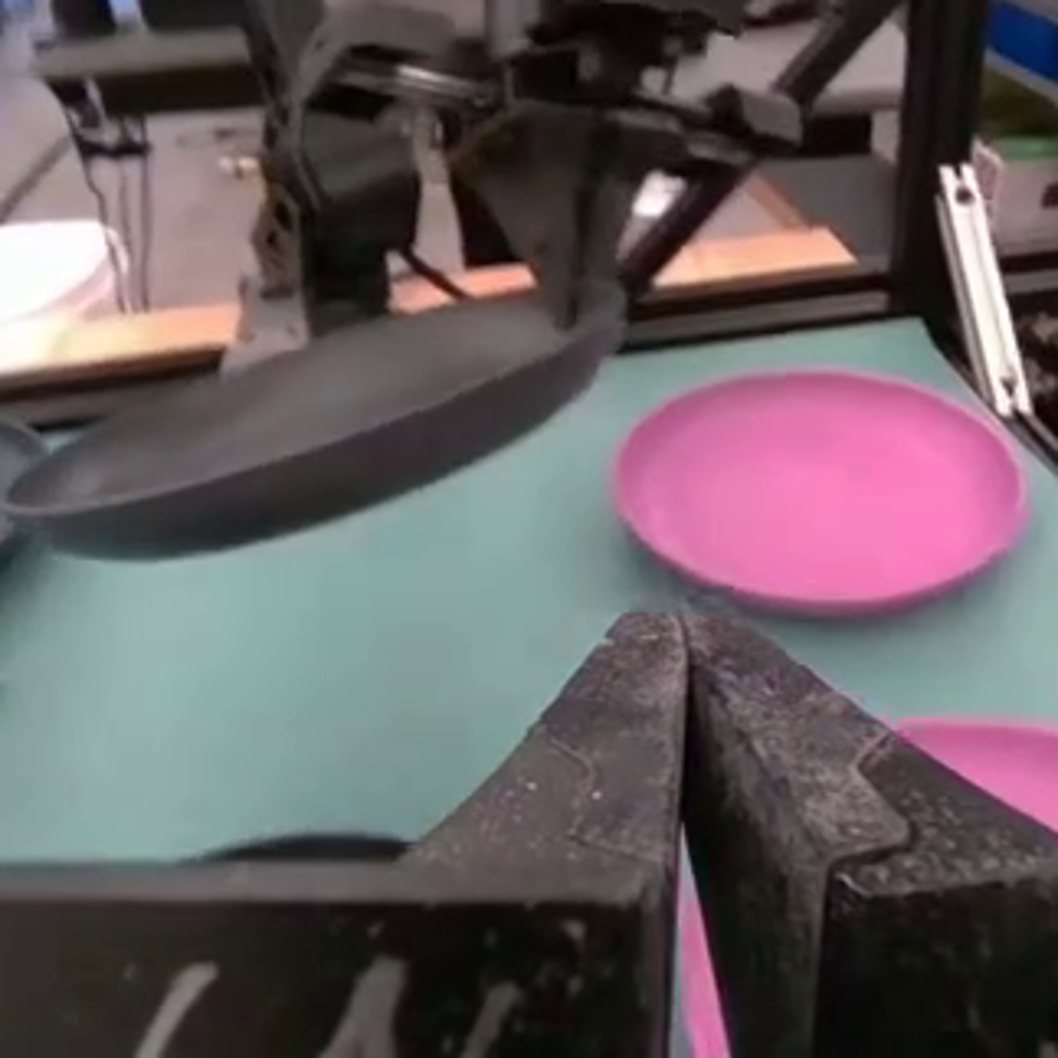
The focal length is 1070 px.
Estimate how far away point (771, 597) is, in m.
0.444
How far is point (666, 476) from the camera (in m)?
0.539
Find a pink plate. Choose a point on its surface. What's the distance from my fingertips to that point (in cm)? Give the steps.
Where the fingertips would meet: pixel (684, 665), depth ~ 11.0 cm
Pink plate: pixel (820, 486), depth ~ 53.2 cm
Ahead = object depth - fingertip depth = 53.2 - 11.0 = 42.2 cm
Right of the fingertips ~ 10.7 cm
Down from the fingertips ~ -1.6 cm
Straight-line distance = sqrt(ahead**2 + right**2 + down**2) = sqrt(42.2**2 + 10.7**2 + (-1.6)**2) = 43.6 cm
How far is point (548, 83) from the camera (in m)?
0.340
